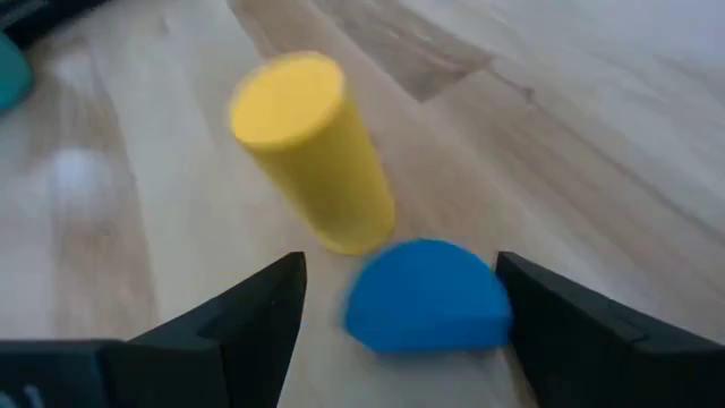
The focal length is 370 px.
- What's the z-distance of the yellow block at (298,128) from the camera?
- 0.085m
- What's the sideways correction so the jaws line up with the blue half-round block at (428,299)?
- Right by 0.005m
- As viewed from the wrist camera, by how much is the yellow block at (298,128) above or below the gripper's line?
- Up by 0.043m
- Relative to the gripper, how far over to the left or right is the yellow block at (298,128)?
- Left by 0.026m
